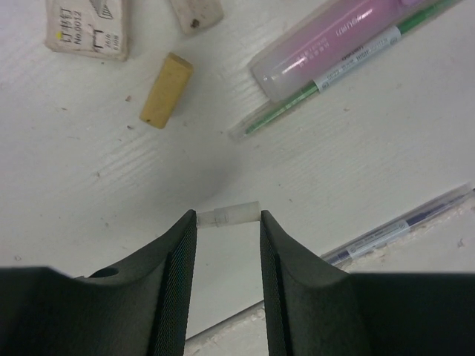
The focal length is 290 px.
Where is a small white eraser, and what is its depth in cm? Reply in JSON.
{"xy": [86, 27], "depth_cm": 11.9}
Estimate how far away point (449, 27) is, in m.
0.155
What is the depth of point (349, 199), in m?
0.203
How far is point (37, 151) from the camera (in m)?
0.157
